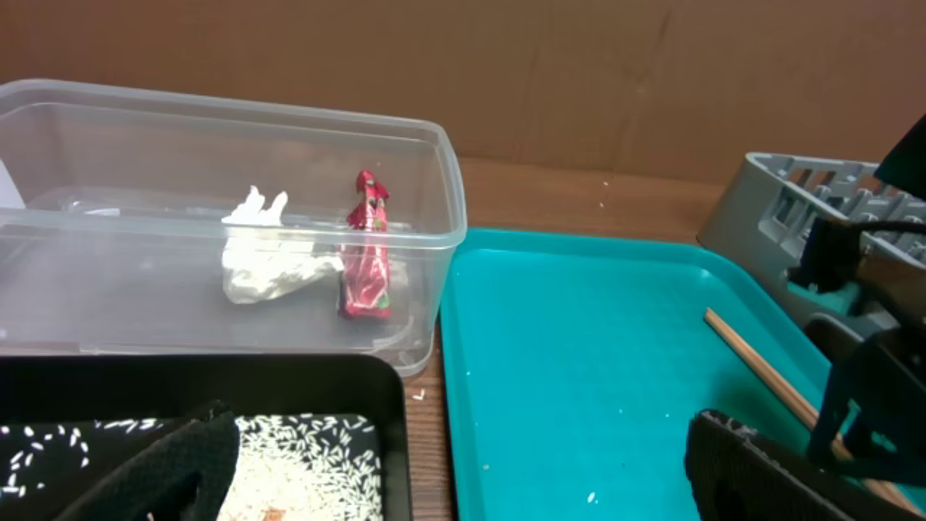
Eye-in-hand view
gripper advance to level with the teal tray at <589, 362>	20.3 cm
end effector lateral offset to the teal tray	right: 9.1 cm
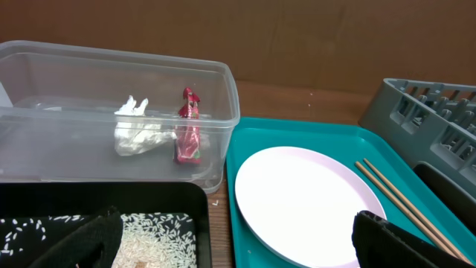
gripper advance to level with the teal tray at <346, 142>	32.5 cm
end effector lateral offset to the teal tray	right: 19.9 cm
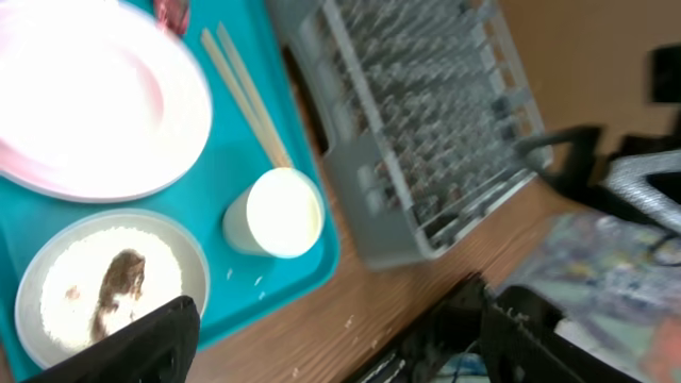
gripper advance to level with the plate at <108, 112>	23.7 cm
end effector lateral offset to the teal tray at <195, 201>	left: 14.5 cm
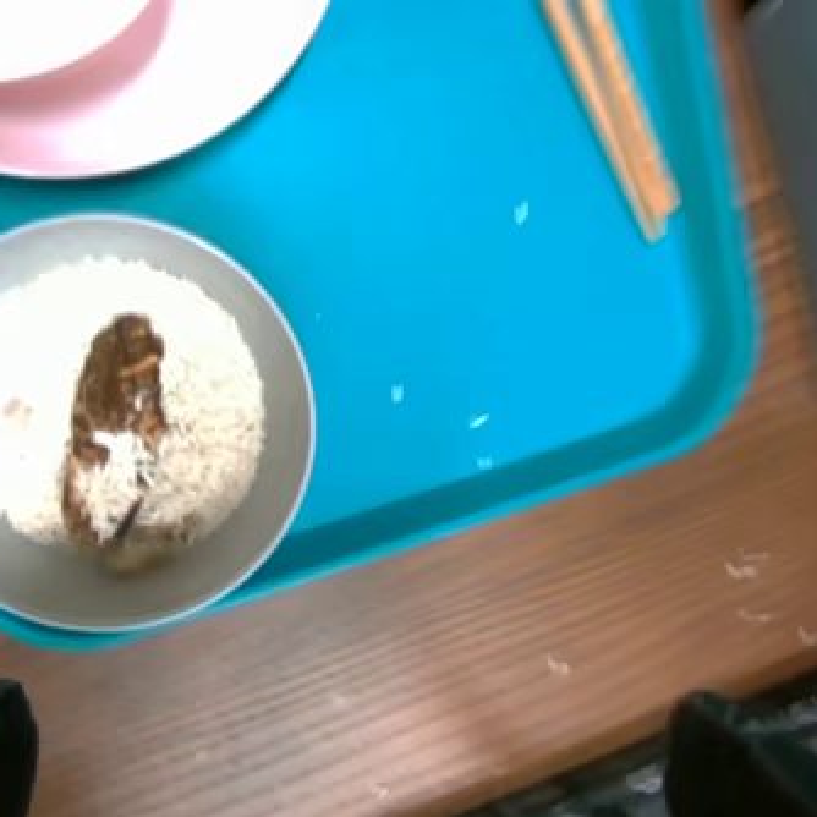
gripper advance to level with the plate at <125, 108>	19.7 cm
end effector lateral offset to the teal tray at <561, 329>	right: 7.7 cm
